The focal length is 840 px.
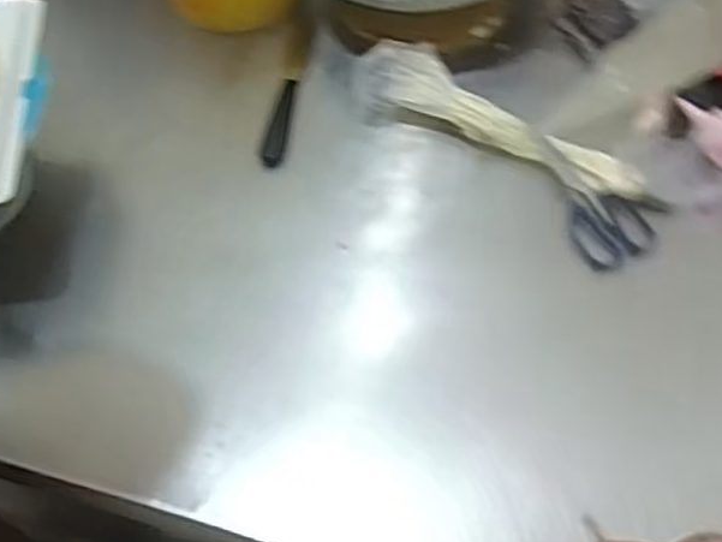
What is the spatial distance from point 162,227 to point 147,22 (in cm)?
32.1

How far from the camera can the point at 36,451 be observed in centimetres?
84.3

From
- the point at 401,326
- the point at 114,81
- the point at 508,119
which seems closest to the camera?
the point at 401,326

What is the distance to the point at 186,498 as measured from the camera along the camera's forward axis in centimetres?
72.4

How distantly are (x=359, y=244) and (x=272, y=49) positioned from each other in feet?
0.997

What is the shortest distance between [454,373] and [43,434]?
41.1 cm

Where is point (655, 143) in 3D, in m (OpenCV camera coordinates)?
(0.307, -0.134, 0.867)

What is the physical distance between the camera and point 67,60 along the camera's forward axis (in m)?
1.029

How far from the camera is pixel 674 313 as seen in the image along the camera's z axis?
0.766m

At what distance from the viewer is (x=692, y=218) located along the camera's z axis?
804 mm

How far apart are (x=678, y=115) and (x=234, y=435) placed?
0.550 meters

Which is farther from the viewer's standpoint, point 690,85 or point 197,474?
point 690,85

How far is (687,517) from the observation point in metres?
0.671

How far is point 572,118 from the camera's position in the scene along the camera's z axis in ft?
2.913

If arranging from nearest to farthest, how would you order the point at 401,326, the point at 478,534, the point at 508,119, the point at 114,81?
the point at 478,534, the point at 401,326, the point at 508,119, the point at 114,81

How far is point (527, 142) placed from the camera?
2.864ft

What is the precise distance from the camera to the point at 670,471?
696mm

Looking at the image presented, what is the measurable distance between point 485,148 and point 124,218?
15.48 inches

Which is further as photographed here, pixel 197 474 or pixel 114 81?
pixel 114 81

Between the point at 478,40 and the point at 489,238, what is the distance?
29.8cm

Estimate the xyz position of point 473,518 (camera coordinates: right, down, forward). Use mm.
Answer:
(93, 202, 703)

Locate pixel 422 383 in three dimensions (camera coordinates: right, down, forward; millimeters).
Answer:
(56, 101, 767)

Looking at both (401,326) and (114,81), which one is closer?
(401,326)
